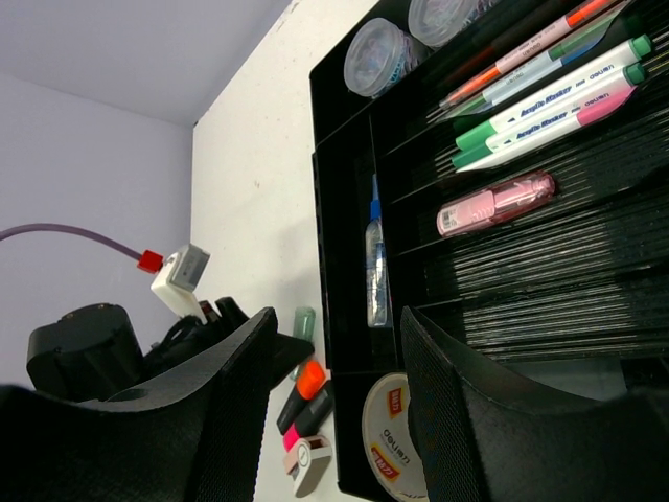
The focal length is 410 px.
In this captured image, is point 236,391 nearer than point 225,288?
Yes

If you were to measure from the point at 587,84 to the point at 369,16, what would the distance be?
0.19 m

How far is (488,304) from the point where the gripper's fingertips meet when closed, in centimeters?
16.9

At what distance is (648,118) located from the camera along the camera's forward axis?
216 mm

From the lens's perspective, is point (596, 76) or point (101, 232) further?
point (101, 232)

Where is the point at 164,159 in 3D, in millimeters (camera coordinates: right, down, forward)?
(-389, -214, 892)

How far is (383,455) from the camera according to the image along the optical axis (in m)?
0.30

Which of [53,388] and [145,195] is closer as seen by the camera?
[53,388]

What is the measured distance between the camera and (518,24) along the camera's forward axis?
0.27 meters

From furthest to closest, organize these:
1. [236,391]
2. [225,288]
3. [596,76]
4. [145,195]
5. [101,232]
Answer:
[145,195]
[101,232]
[225,288]
[596,76]
[236,391]

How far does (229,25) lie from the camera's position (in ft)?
2.13

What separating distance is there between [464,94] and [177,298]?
0.981 ft

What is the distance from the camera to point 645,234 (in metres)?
0.21

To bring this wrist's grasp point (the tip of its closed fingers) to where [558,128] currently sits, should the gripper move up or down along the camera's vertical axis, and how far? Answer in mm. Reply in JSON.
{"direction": "up", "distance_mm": 96}

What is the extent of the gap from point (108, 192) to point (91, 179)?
38mm

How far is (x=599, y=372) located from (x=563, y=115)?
0.15 m

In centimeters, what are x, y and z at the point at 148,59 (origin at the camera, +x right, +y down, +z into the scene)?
(-34.0, -34.8, 71.3)

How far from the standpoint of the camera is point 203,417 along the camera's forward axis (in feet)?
0.23

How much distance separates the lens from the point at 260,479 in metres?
0.52

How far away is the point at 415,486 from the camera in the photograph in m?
0.28

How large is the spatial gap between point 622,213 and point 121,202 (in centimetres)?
84.9

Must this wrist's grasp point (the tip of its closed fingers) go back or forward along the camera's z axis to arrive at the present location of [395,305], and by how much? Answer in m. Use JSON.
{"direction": "forward", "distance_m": 0.153}

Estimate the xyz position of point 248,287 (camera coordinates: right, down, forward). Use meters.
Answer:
(-0.139, 0.044, 0.607)

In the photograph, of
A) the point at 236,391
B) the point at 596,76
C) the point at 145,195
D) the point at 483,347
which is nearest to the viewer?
the point at 236,391

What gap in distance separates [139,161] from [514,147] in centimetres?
81.0

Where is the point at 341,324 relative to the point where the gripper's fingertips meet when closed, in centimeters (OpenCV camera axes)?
(0.0, 4.0, 20.7)

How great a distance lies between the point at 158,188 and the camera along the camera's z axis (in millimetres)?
870
